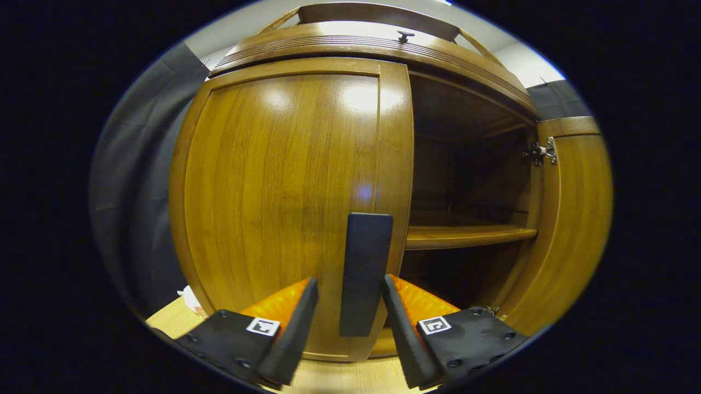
Give me the range from the camera to the point at 352,247. Answer in a sentence.
It's 13.1 cm away.
Camera distance of the point at 309,293? Answer in a sentence.
Its depth is about 11.4 cm.
How far is it from the point at 340,144 over to the point at 321,326? Tell me briefly.
Estimated: 23.5 cm.
What's the distance from my viewpoint to the point at 349,240? Tell me briefly.
Close to 13.1 cm.
What's the spatial distance between the point at 352,247 and the point at 309,293? Tell me briefly.
Estimated: 5.5 cm.
How far do you reckon the point at 349,240 is from the point at 289,101? Tell me briefly.
About 16.0 cm, straight-line.
What distance is the point at 289,101 from the camera at? Answer in a sentence.
The camera is 14.4 cm from the point at 289,101.
